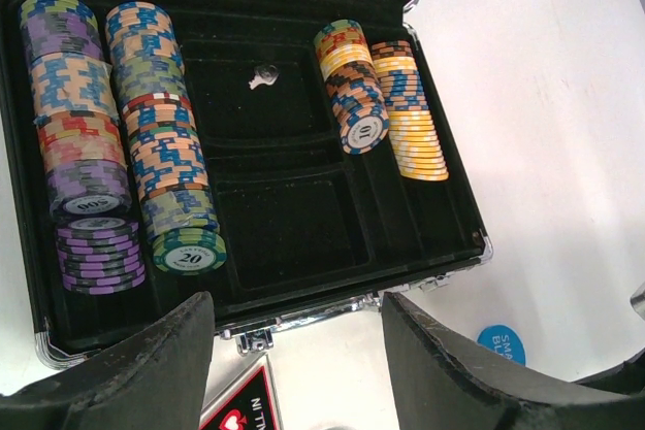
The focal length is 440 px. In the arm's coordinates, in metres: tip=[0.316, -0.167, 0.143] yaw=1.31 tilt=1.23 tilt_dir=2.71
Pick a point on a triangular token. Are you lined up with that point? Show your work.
Triangular token: at (240, 422)
Where the gripper would land if lowered vertically: (205, 341)
Offset right in the image ≈ 0.022 m
Offset up in the image ≈ -0.046 m
Image right, in the arm's axes = (cos(yaw), sin(yaw)) = (cos(1.31), sin(1.31)) = (0.258, 0.966)
Image up, in the arm's axes = (-sin(yaw), cos(yaw)) = (-0.966, 0.258)
Move = offset right × image right + offset up × image up = 0.022 × (0.258, 0.966) + (-0.046) × (-0.966, 0.258) = (0.050, 0.009) m
New position = tip + move = (0.316, -0.167) + (0.050, 0.009) = (0.366, -0.158) m
Length of the move = √(0.050² + 0.009²) = 0.051 m
Lined up (within 0.02 m)? 0.051 ≥ 0.02, so no
